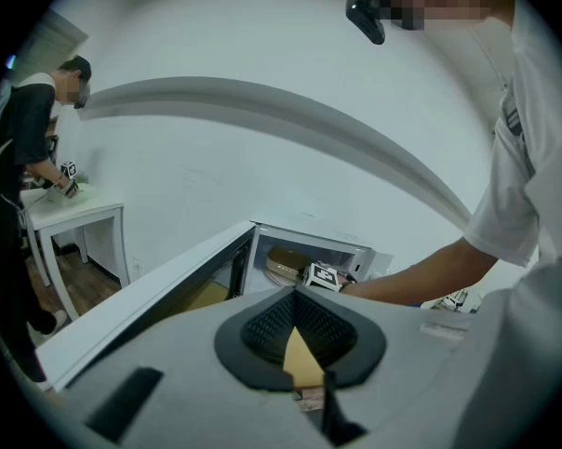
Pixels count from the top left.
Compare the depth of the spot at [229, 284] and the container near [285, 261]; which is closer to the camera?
spot at [229, 284]
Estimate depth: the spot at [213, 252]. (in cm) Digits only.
16.8
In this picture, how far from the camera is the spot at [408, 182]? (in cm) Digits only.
70.6
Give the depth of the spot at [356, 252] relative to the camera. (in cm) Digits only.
37.4
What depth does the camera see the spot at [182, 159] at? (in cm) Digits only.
63.2
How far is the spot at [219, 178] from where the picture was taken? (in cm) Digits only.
66.8
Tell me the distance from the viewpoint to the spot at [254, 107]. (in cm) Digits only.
58.6
